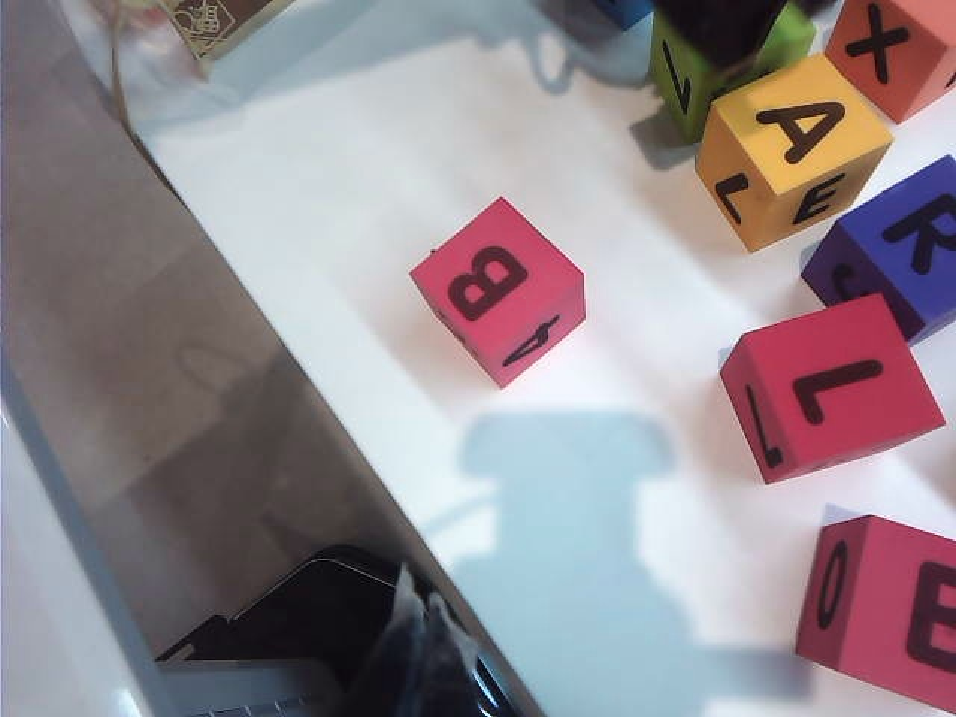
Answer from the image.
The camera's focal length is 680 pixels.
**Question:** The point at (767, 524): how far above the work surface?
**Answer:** It's 0.0 in up.

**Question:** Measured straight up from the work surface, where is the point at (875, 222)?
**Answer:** Its height is 2.0 in.

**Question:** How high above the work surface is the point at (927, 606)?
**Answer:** Its height is 2.0 in.

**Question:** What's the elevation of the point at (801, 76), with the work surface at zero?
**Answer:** It's 2.0 in up.

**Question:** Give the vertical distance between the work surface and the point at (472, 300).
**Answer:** It's 2.0 in up.

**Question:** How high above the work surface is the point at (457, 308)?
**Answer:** Its height is 2.0 in.

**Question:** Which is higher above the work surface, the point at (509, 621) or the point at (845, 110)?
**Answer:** The point at (845, 110) is higher.

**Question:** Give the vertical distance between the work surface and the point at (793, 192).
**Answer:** It's 1.8 in up.

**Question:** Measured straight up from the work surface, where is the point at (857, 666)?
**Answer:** Its height is 2.0 in.

